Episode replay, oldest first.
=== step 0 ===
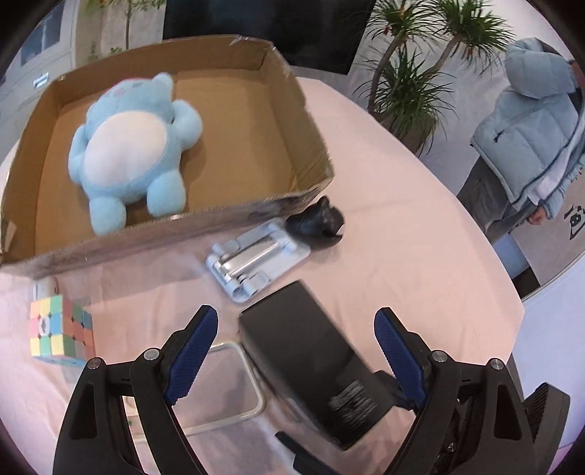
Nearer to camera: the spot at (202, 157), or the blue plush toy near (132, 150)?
the blue plush toy near (132, 150)

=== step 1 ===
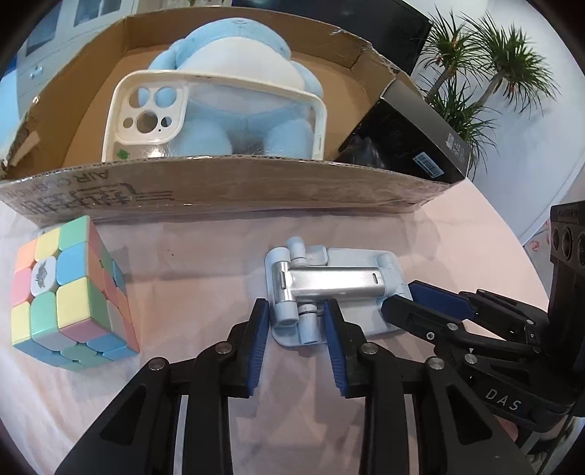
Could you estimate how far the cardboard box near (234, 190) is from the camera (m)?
around 0.128 metres

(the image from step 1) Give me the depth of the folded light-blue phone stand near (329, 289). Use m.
around 0.123 metres

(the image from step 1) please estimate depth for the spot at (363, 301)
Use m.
around 0.134 metres

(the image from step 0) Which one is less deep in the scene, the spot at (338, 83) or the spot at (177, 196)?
the spot at (177, 196)

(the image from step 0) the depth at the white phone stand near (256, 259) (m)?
around 0.248 metres

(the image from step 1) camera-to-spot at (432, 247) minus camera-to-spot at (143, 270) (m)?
around 0.097 metres

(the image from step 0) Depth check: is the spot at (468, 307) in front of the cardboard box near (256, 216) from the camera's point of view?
nope

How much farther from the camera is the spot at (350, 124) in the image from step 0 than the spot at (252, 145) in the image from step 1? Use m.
0.408 metres

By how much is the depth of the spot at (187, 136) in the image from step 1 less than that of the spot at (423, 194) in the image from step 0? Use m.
0.329 metres

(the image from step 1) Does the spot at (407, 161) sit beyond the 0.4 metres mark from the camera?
nope

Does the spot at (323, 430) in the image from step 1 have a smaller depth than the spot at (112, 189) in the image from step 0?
yep

